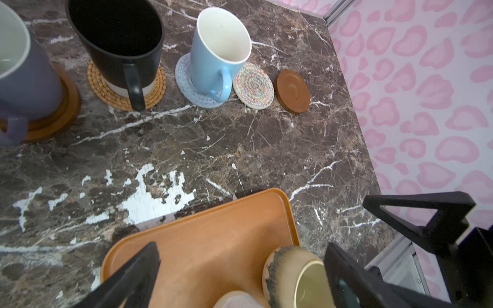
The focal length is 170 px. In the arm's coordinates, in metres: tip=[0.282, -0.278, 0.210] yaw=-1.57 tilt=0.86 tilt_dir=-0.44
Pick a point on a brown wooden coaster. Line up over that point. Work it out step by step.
Brown wooden coaster: pixel (293, 92)
Going straight down, the gripper lands at: (179, 224)
Gap right in the picture ≈ 0.245 m
Gap up in the picture ≈ 0.285 m
Picture right, in the arm's axes = (cos(yaw), sin(yaw)) = (cos(-1.57), sin(-1.57)) = (0.001, -1.000)
Picture up, in the arm's axes = (-sin(yaw), cos(yaw)) = (1.000, 0.001)
Move = gap right * picture right + gap up * picture up = 0.245 * (0.001, -1.000) + 0.285 * (1.000, 0.001) = (0.285, -0.245) m
New position = tip + move = (0.282, -0.278) + (0.285, -0.245) = (0.567, -0.523) m
Distance to move = sqrt(0.285^2 + (-0.245)^2) = 0.376 m
Lined up before moving (within 0.02 m)? 0.376 >= 0.02, so no
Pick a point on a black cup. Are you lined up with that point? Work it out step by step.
Black cup: pixel (117, 40)
Going straight down, the gripper lands at: (179, 224)
Gap right in the picture ≈ -0.113 m
Gap up in the picture ≈ 0.234 m
Picture right, in the arm's axes = (cos(yaw), sin(yaw)) = (cos(-1.57), sin(-1.57)) = (0.001, -1.000)
Picture up, in the arm's axes = (-sin(yaw), cos(yaw)) = (1.000, 0.001)
Move = gap right * picture right + gap up * picture up = -0.113 * (0.001, -1.000) + 0.234 * (1.000, 0.001) = (0.234, 0.113) m
New position = tip + move = (0.282, -0.278) + (0.234, 0.113) = (0.516, -0.165) m
Distance to move = sqrt(0.234^2 + 0.113^2) = 0.260 m
Lined up (within 0.02 m)? 0.260 >= 0.02, so no
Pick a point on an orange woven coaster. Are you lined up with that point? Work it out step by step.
Orange woven coaster: pixel (156, 89)
Going straight down, the gripper lands at: (179, 224)
Gap right in the picture ≈ -0.058 m
Gap up in the picture ≈ 0.201 m
Picture right, in the arm's axes = (cos(yaw), sin(yaw)) = (cos(-1.57), sin(-1.57)) = (0.001, -1.000)
Picture up, in the arm's axes = (-sin(yaw), cos(yaw)) = (1.000, 0.001)
Move = gap right * picture right + gap up * picture up = -0.058 * (0.001, -1.000) + 0.201 * (1.000, 0.001) = (0.201, 0.058) m
New position = tip + move = (0.282, -0.278) + (0.201, 0.058) = (0.483, -0.220) m
Distance to move = sqrt(0.201^2 + 0.058^2) = 0.209 m
Lined up (within 0.02 m)? 0.209 >= 0.02, so no
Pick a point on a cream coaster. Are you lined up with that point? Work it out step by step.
Cream coaster: pixel (253, 86)
Going straight down, the gripper lands at: (179, 224)
Gap right in the picture ≈ 0.130 m
Gap up in the picture ≈ 0.264 m
Picture right, in the arm's axes = (cos(yaw), sin(yaw)) = (cos(-1.57), sin(-1.57)) = (0.001, -1.000)
Picture up, in the arm's axes = (-sin(yaw), cos(yaw)) = (1.000, 0.001)
Move = gap right * picture right + gap up * picture up = 0.130 * (0.001, -1.000) + 0.264 * (1.000, 0.001) = (0.264, -0.130) m
New position = tip + move = (0.282, -0.278) + (0.264, -0.130) = (0.546, -0.408) m
Distance to move = sqrt(0.264^2 + (-0.130)^2) = 0.294 m
Lined up (within 0.02 m)? 0.294 >= 0.02, so no
